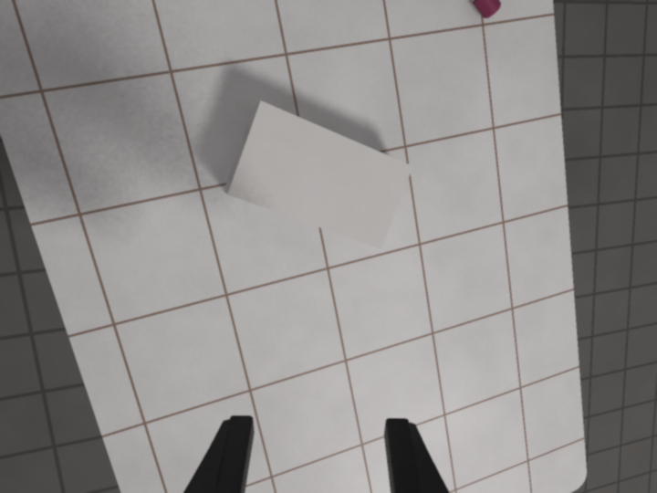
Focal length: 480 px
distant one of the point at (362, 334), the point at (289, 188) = the point at (362, 334)
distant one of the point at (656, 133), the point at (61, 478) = the point at (656, 133)
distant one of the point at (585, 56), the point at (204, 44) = the point at (585, 56)
